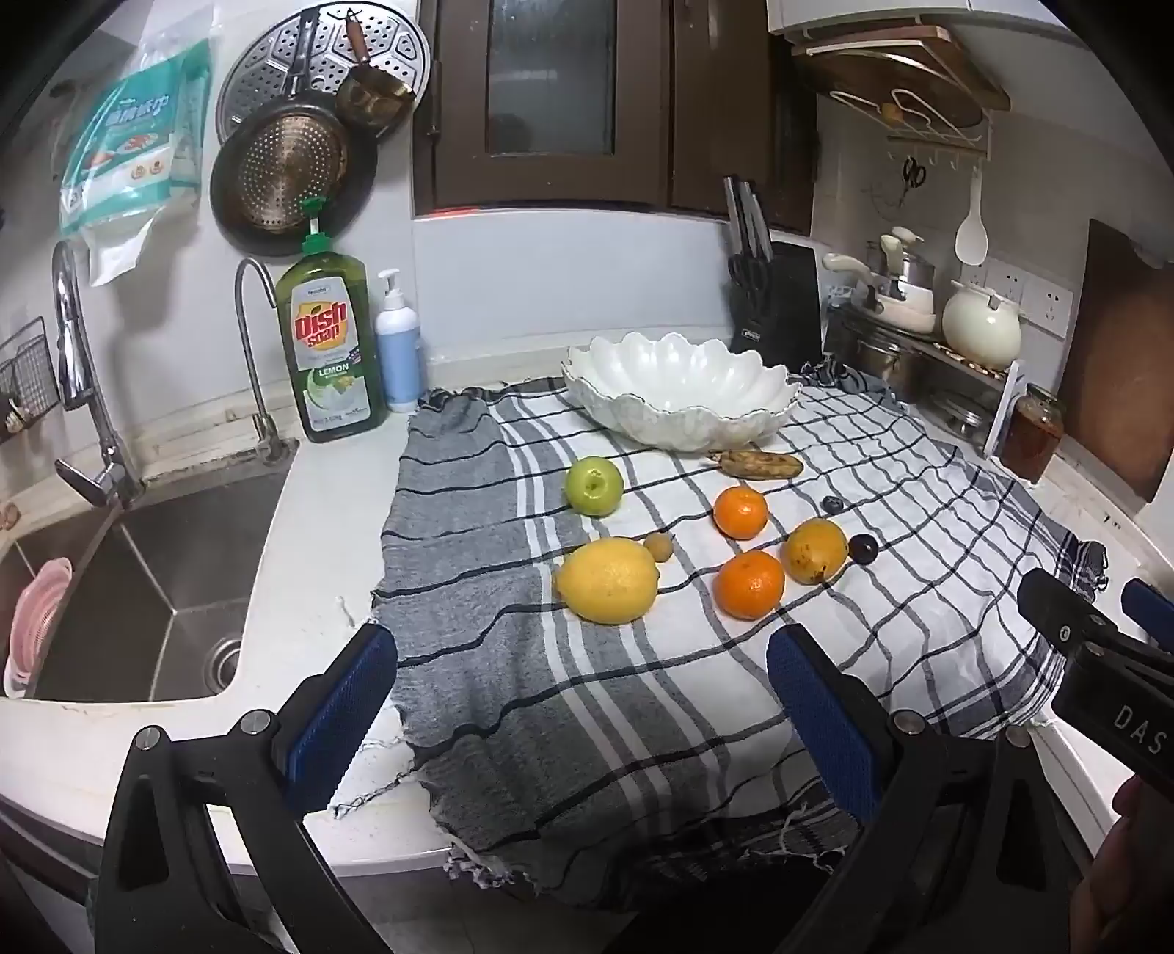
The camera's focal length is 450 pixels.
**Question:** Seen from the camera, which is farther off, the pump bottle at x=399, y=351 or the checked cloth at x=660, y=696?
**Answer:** pump bottle

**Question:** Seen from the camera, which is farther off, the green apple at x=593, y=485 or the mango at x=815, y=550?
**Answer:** green apple

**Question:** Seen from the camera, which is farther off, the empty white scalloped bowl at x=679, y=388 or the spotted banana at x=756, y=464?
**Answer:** empty white scalloped bowl

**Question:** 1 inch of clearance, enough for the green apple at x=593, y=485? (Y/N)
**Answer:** N.

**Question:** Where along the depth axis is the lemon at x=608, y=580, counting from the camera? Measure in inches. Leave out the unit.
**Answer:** 10.4

